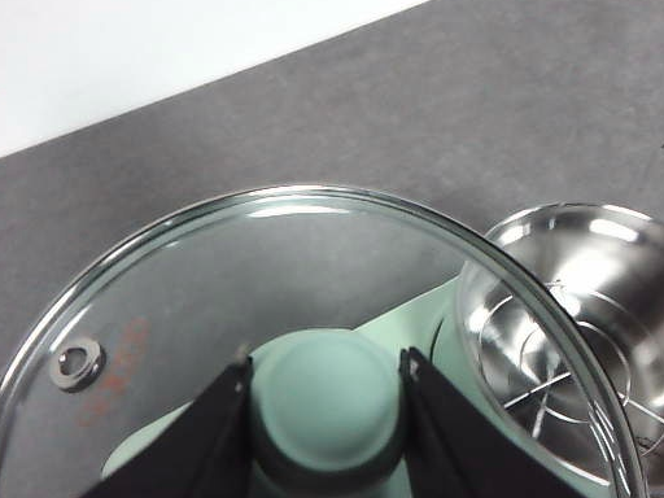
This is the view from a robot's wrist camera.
1. Which is farther away in this picture, pixel 130,274 or pixel 270,38?
pixel 270,38
2. Could you check if the lid located at 162,308 is closer to the camera than 80 mm?
no
3. How far does pixel 151,301 lie from the point of view of this shot (millimeters)?
160 mm
4. How much distance separates the camera from pixel 663,188 (millimeters)?
528 mm
5. Tell me how far into the scene pixel 287,39 sits, measured from the camera. (in millimeters)
594 mm
